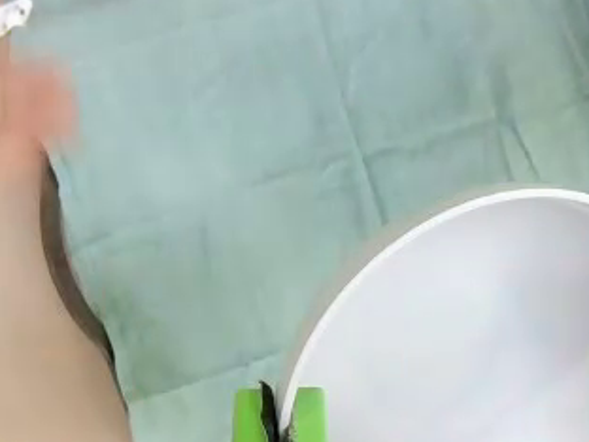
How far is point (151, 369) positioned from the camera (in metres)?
0.43

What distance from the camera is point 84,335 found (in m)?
0.43

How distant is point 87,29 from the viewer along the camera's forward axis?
1.363 ft

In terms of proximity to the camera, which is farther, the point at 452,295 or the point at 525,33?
the point at 525,33

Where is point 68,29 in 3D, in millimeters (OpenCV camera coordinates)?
(-146, -123, 415)

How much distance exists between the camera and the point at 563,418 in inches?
7.00

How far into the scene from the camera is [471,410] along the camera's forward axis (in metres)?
0.18

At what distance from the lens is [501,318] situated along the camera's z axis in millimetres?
176

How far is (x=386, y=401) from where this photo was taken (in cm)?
17.6

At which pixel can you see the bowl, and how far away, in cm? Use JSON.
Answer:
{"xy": [495, 357], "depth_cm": 17.9}

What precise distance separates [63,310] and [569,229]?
0.35m

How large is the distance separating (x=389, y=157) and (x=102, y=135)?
0.19 m

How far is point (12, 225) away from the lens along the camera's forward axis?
0.43 m

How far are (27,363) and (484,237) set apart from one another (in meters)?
0.36

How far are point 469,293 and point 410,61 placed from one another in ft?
0.98

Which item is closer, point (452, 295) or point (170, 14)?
point (452, 295)

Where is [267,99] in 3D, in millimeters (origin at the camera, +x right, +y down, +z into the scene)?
(-18, -78, 436)
